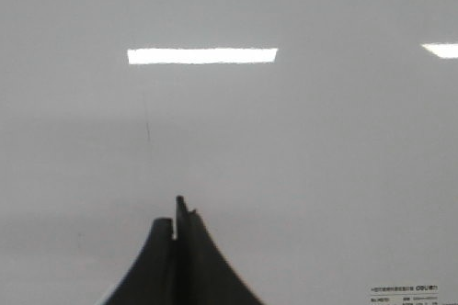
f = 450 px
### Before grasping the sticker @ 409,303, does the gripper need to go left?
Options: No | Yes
No

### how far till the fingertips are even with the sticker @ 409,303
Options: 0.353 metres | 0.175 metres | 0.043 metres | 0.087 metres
0.175 metres

